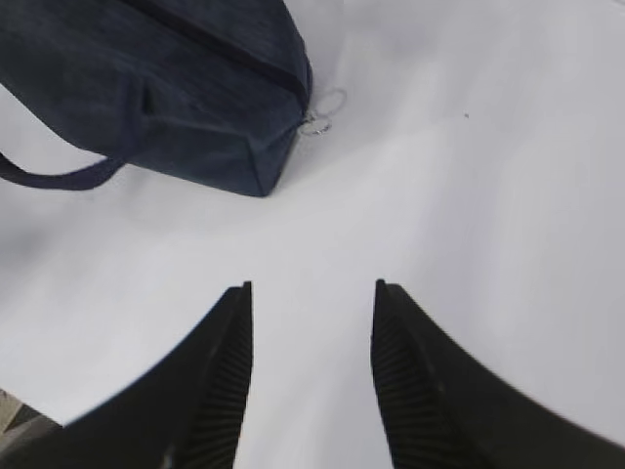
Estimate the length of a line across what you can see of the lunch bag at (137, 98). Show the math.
Physical span ≈ 19.5 cm
Opposite edges: (17, 98), (310, 98)
Span in pixels = 310 - 17 = 293 px
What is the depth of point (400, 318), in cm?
9.8
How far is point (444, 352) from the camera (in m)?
0.086
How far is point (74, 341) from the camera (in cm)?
41.3
